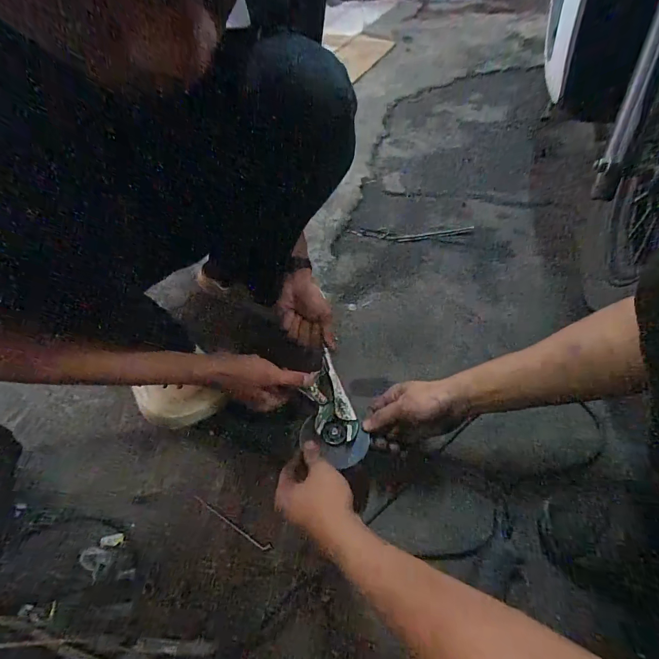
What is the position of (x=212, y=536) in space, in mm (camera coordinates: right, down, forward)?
(-151, 267, 457)

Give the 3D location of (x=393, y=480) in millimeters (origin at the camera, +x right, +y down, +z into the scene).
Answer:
(86, 205, 480)

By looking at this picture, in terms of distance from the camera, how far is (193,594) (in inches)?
16.33

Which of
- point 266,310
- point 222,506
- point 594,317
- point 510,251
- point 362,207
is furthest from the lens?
point 362,207

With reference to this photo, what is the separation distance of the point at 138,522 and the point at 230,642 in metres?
0.184

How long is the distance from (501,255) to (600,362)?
1.398ft

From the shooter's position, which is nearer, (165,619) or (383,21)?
(165,619)

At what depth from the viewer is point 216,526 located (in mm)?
463

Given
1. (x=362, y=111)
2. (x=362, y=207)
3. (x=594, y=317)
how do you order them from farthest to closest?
(x=362, y=111), (x=362, y=207), (x=594, y=317)

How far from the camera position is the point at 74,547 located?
1.416 ft

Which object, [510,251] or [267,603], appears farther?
[510,251]

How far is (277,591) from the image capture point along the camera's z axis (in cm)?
41.0

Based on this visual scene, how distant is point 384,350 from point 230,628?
434 millimetres

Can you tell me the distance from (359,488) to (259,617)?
17.9cm

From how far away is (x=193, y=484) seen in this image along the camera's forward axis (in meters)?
0.488

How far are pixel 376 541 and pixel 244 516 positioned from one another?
0.228 m

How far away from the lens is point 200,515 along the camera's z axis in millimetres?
470

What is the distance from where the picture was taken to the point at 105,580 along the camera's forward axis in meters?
0.418

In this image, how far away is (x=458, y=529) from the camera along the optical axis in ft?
1.445

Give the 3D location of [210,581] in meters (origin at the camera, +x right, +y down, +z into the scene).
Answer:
(-0.143, 0.302, 0.425)

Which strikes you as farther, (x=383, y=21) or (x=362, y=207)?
(x=383, y=21)

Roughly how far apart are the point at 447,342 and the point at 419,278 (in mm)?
173

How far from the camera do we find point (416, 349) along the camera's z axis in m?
0.633
